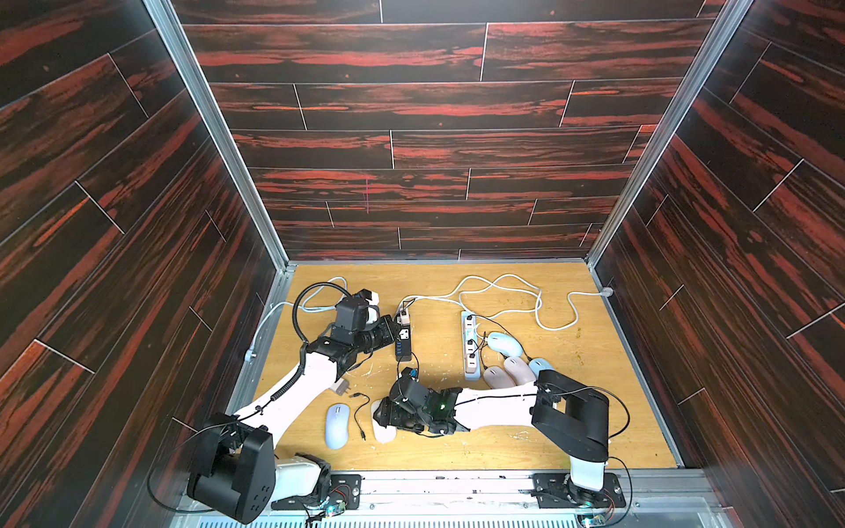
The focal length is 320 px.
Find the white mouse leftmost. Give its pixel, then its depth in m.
(337, 415), 0.838 m
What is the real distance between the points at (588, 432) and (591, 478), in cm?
20.4
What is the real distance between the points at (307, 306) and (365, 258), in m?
0.290
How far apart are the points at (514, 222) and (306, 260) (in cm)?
78.3
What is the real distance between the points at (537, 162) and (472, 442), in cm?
79.8
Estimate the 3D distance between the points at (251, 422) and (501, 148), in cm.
86.9
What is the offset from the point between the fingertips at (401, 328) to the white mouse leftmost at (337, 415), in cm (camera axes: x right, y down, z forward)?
-16.5, 22.5, -1.1
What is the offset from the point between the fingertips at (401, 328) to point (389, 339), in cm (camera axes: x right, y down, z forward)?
-2.2, 1.6, -10.5
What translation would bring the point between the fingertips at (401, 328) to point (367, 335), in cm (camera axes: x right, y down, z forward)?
-6.7, 0.3, -13.6
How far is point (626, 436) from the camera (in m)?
0.836
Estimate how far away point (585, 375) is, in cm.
95.4
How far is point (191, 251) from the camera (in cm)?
78.1
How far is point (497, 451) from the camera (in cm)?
81.5
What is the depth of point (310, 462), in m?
0.630
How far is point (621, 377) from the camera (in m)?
0.937
